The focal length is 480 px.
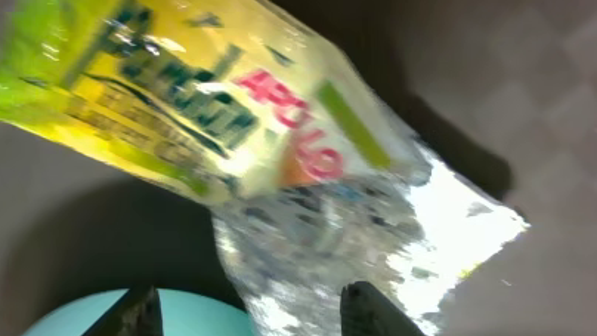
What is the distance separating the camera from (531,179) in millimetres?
131

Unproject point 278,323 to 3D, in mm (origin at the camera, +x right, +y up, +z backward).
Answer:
(-5, -39, -125)

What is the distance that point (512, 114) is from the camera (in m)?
0.123

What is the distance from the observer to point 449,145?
12.6 centimetres

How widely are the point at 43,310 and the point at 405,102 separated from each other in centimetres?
11.9

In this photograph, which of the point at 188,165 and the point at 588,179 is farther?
the point at 588,179

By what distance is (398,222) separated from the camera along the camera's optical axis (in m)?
0.122

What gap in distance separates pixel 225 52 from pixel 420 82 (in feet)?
0.166

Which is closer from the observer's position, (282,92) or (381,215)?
(282,92)

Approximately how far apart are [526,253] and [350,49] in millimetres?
77

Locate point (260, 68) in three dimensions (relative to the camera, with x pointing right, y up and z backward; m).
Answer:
(-0.008, 0.020, -0.094)

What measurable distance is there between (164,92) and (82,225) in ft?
0.189

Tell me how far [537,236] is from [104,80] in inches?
4.69

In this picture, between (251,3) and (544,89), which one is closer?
(251,3)

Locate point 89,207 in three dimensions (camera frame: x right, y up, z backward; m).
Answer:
(-0.057, -0.011, -0.126)

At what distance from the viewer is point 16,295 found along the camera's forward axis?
0.136 metres

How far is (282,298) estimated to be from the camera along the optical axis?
123 mm

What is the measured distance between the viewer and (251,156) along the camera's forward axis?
102 millimetres

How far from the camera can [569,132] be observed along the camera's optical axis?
4.96 inches

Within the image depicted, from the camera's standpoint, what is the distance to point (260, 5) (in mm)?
91

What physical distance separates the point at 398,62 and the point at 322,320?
6.7 cm
